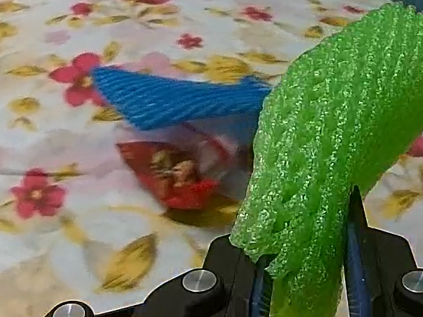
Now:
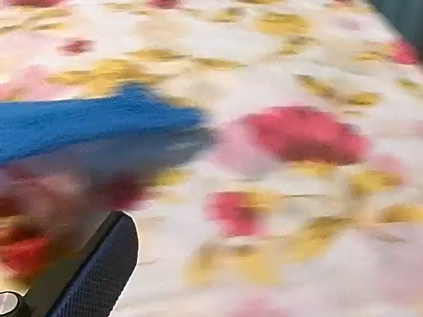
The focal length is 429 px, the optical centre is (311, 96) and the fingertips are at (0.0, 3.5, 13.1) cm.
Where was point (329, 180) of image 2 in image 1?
[403, 166]
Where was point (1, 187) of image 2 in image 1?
[179, 138]
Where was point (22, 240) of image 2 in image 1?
[190, 184]
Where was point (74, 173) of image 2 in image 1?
[230, 136]
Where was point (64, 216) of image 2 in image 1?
[219, 168]
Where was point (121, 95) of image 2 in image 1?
[248, 84]
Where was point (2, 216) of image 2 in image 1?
[179, 161]
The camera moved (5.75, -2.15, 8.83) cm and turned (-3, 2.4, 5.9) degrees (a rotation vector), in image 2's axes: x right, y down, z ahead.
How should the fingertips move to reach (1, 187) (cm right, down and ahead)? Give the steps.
Same point in image 1: (179, 138)
Lens distortion: too large to triangulate
Depth ≈ 15.8 cm
Right of the camera ≈ -14.5 cm
Down from the camera ≈ 4.2 cm
Offset = (right, down, depth) - fingertips = (-14.5, 4.2, 15.8) - (0.0, 3.5, 13.1) = (-14.5, 0.7, 2.7) cm
Between the fingers? no
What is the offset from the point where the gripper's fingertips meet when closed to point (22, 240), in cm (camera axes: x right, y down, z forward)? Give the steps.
Same point in image 1: (190, 184)
Lens distortion: too large to triangulate
Depth ≈ 15.5 cm
Right of the camera ≈ -13.3 cm
Down from the camera ≈ 6.6 cm
Offset = (right, down, depth) - fingertips = (-13.3, 6.6, 15.5) - (0.0, 3.5, 13.1) = (-13.3, 3.1, 2.4) cm
Between the fingers? no
